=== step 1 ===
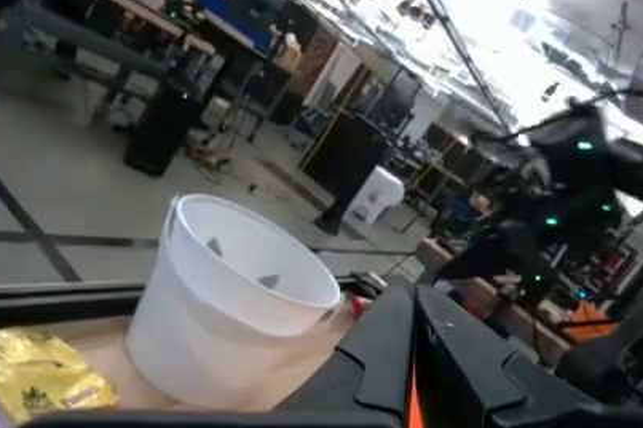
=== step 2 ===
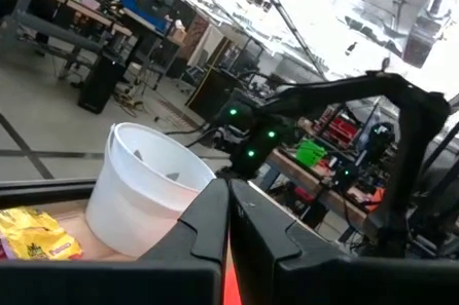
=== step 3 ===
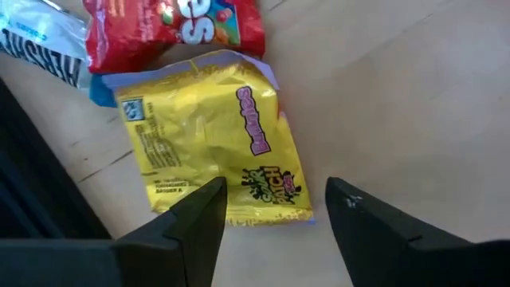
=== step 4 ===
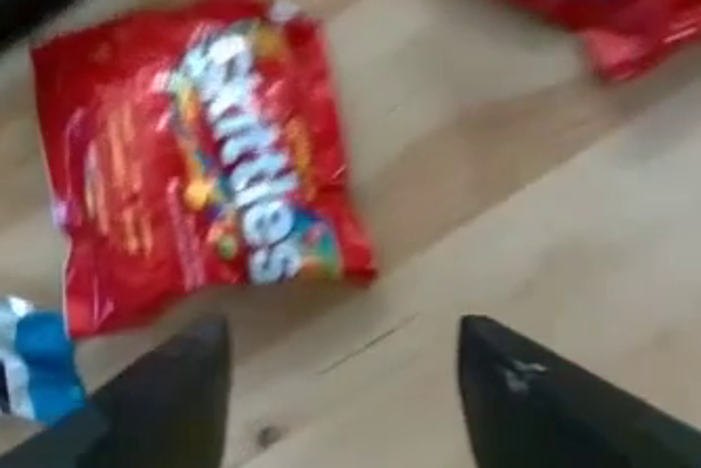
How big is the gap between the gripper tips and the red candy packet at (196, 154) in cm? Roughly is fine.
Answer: 6
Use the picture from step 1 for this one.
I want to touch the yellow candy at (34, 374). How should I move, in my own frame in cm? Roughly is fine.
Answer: 21 to the left, then 13 down, then 16 forward
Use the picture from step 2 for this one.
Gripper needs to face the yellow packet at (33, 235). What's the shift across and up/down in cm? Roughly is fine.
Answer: 17 to the left, then 14 down
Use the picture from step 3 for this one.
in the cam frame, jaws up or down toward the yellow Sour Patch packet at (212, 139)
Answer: up
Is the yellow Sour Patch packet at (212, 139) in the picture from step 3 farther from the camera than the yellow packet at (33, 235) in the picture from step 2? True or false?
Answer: false
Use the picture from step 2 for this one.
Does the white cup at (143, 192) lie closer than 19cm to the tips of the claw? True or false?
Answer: false
